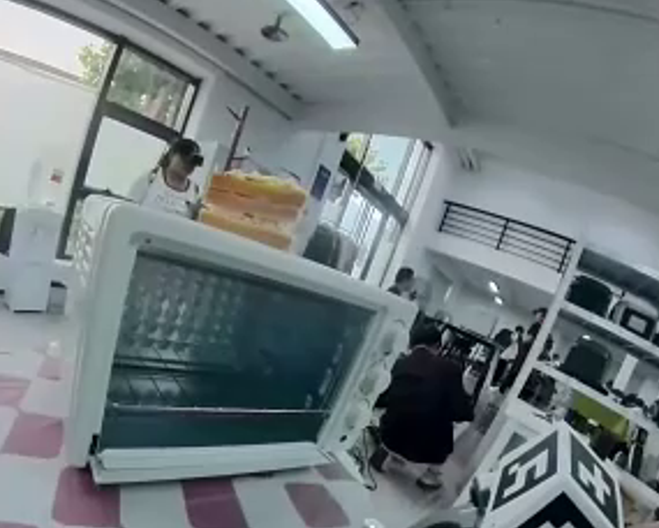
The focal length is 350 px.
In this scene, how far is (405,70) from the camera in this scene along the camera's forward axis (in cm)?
299.9

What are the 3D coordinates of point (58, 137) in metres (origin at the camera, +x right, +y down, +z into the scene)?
(-2.156, -1.222, 2.452)

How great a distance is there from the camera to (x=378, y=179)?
16.945ft

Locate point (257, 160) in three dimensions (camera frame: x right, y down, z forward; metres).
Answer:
(-0.749, -1.155, 3.916)

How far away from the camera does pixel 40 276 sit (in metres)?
2.18

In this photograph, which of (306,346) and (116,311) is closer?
(116,311)

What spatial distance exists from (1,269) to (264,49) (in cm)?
304.9

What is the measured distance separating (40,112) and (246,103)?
200.5 centimetres

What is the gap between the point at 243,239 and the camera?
1.025 feet

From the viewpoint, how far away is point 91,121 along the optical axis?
265.7cm

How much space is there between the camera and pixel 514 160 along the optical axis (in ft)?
10.12

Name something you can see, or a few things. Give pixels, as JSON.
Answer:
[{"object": "oven", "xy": [232, 355]}]

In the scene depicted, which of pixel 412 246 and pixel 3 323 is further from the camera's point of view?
pixel 412 246

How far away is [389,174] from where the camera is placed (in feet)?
17.31

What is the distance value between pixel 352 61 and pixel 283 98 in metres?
1.12

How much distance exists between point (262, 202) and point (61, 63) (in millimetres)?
3305

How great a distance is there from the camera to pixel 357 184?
502.7 centimetres

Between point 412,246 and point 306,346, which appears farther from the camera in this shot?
point 412,246
